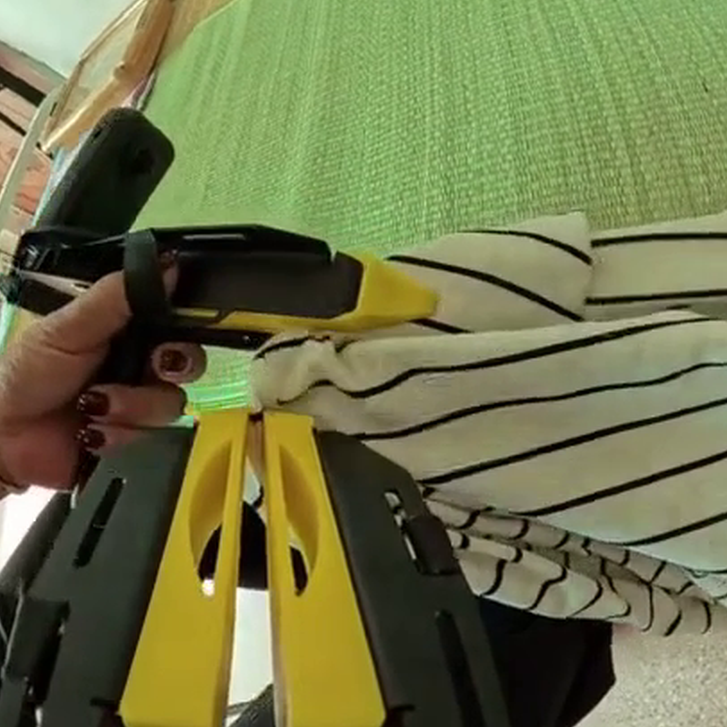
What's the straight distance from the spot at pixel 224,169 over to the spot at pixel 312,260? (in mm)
Just about 436 mm.
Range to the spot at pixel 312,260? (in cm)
I'd say 16.5 cm.
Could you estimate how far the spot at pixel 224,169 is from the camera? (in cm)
Somewhere near 53.6 cm.
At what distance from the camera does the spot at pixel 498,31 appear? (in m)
Somewhere near 0.370 m.
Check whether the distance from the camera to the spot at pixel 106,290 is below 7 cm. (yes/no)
no
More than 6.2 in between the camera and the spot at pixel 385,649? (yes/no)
no
